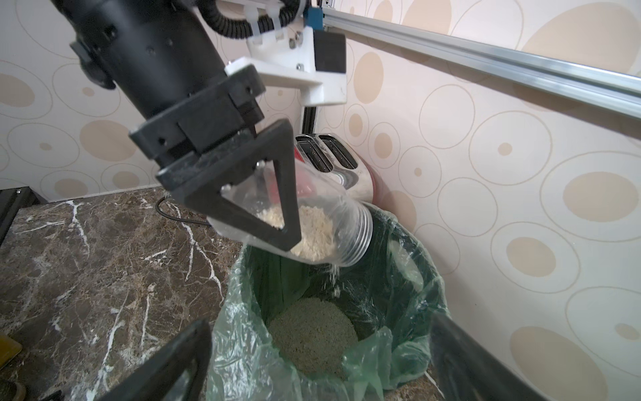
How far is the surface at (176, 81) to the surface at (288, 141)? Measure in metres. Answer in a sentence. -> The distance of the surface at (176, 81) from the surface at (288, 141) is about 0.062m.
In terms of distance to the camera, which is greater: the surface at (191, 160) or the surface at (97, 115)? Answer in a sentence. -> Between the surface at (191, 160) and the surface at (97, 115), the one lying at greater depth is the surface at (97, 115).
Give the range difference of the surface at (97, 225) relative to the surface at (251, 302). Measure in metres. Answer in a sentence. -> The depth of the surface at (97, 225) exceeds that of the surface at (251, 302) by 0.311m.
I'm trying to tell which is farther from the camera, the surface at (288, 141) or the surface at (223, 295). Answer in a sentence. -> From the camera's viewpoint, the farther of the surface at (288, 141) and the surface at (223, 295) is the surface at (223, 295).
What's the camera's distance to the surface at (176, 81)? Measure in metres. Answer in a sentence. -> The z-distance from the camera to the surface at (176, 81) is 0.114m.
